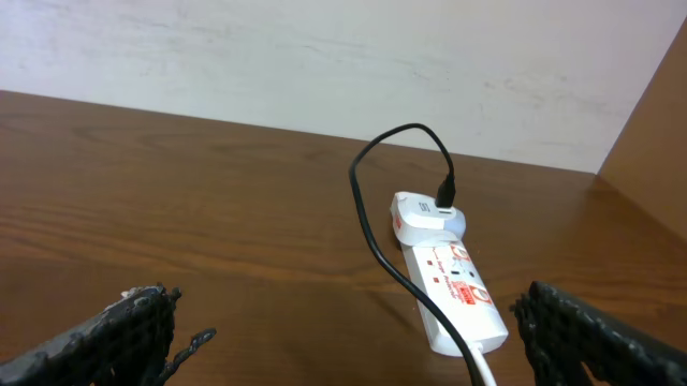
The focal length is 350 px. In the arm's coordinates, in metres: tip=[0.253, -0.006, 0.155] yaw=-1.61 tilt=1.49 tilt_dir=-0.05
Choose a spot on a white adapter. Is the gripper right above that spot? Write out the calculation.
White adapter: pixel (427, 225)
Where the gripper would land: below the picture
Error right in the picture ≈ 0.100 m
Error up in the picture ≈ 0.217 m
Picture right, in the arm's axes = (cos(yaw), sin(yaw)) = (cos(-1.61), sin(-1.61)) = (-0.039, -0.999)
Picture up, in the arm's axes = (-sin(yaw), cos(yaw)) = (0.999, -0.039)
Move = error right · picture right + error up · picture up = 0.100 · (-0.039, -0.999) + 0.217 · (0.999, -0.039) = (0.213, -0.108) m
New position = tip + move = (0.253, -0.006) + (0.213, -0.108) = (0.466, -0.114) m
Length of the move = √(0.213² + (-0.108)²) = 0.239 m
Lined up (within 0.02 m)? 0.239 ≥ 0.02, so no
